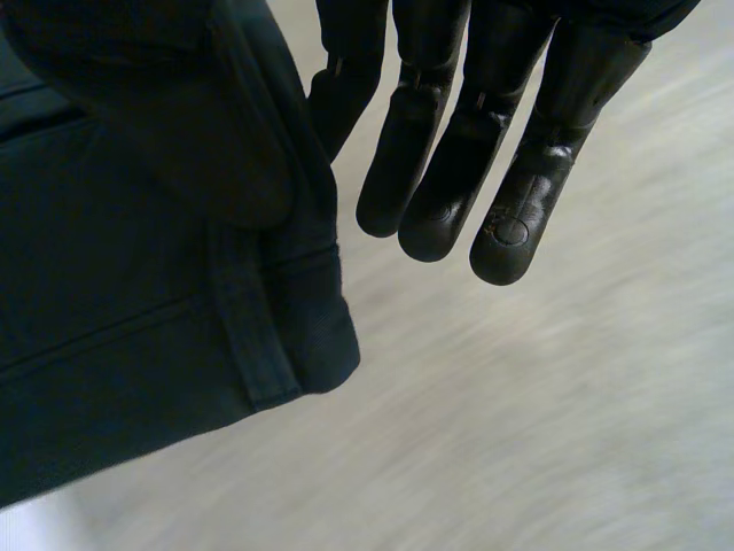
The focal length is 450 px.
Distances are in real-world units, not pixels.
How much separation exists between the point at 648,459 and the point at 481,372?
0.718ft

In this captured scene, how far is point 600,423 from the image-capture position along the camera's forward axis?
538mm

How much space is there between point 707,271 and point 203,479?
66.8 centimetres

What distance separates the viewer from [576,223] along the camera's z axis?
1.912 ft

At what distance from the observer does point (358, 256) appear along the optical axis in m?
0.581

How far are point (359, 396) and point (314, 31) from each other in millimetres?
501

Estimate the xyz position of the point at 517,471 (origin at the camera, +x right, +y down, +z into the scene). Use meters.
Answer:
(0.182, 0.235, 0.529)

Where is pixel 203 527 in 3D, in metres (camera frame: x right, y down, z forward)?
(-0.183, 0.293, 0.514)

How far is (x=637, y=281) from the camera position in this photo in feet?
1.861

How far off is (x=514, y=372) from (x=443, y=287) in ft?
0.441

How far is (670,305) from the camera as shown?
0.560 m

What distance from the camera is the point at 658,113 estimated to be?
0.601 metres

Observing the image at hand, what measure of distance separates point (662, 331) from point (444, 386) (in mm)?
280

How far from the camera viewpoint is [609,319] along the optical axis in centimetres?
56.0

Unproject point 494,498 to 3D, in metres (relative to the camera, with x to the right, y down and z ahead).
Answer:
(0.154, 0.264, 0.523)

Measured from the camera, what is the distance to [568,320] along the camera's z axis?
562mm

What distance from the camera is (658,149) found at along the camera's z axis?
59.3cm

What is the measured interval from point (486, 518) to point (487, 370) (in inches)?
6.62
